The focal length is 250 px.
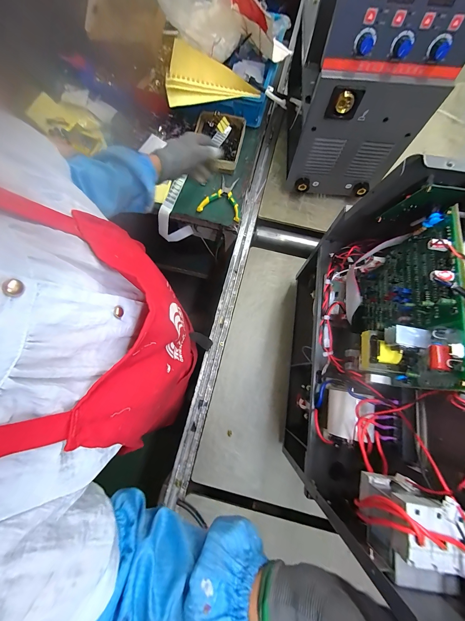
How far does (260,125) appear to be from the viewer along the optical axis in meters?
0.818

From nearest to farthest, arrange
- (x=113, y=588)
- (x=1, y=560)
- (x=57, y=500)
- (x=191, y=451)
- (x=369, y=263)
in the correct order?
(x=1, y=560) < (x=57, y=500) < (x=113, y=588) < (x=369, y=263) < (x=191, y=451)

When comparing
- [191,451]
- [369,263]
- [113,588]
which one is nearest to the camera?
[113,588]

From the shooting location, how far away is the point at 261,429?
59.5cm

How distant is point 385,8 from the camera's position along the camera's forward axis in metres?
0.385

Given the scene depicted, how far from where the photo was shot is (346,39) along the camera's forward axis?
0.420 metres

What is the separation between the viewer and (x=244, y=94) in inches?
28.31

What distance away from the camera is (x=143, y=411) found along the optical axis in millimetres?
268

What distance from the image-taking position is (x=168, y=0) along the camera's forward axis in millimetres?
633

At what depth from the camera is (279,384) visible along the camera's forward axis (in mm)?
617

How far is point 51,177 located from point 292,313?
56.6cm

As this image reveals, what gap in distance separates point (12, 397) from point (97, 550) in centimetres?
17.6

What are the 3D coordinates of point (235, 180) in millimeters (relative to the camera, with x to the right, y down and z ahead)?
(10, -388, 749)

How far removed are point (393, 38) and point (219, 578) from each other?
2.546ft

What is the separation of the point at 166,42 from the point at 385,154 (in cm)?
80.1

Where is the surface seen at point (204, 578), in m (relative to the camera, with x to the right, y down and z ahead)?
(-0.026, 0.250, 0.234)

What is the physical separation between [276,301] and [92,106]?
0.836 metres

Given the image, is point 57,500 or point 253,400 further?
point 253,400

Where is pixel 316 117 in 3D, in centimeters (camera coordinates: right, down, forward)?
(17.6, -40.5, 52.5)

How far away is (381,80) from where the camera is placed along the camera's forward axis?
17.98 inches

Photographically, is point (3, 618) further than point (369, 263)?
No

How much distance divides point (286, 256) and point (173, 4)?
694mm
